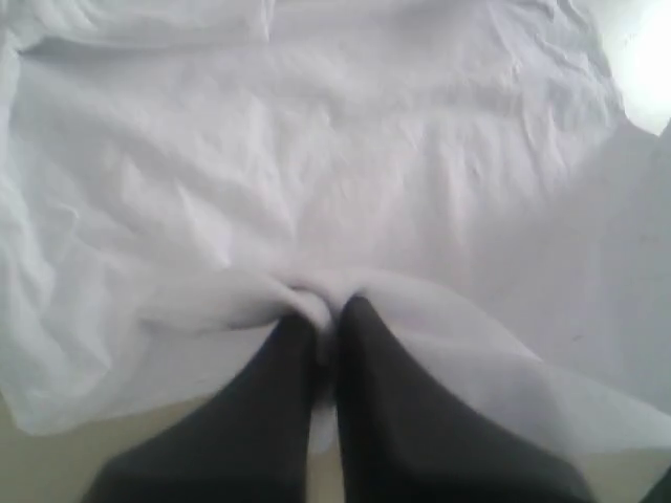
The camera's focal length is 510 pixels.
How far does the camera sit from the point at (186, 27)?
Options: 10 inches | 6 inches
10 inches

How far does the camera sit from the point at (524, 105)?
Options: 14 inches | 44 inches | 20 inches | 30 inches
14 inches

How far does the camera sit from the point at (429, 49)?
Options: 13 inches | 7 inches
13 inches

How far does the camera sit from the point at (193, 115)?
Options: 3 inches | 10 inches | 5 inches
10 inches

